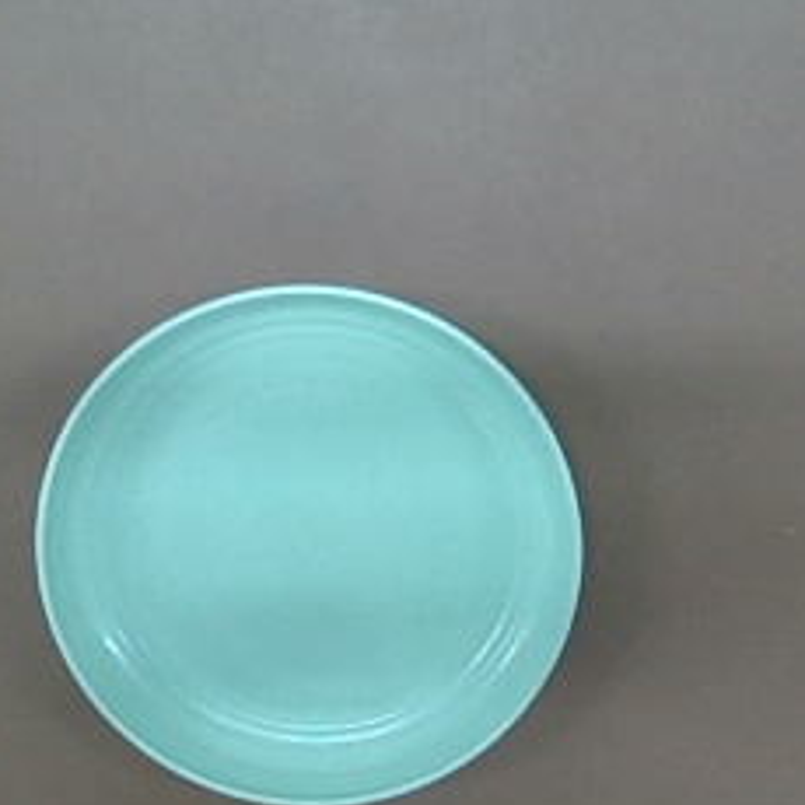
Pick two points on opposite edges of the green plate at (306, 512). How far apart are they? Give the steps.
Real size ≈ 19.5 cm
Edges: (36, 547), (579, 547)
Size in the image = 579 − 36 = 543 px
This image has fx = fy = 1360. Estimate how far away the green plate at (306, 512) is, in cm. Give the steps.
Depth = focal length × real size ÷ size in the image = 1360 × 19.5 ÷ 543 = 48.8 cm
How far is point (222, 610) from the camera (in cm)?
51.2
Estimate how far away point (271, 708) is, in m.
0.520
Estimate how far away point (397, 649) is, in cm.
51.6
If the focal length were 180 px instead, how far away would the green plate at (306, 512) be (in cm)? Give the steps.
Depth = focal length × real size ÷ size in the image = 180 × 19.5 ÷ 543 = 6.5 cm
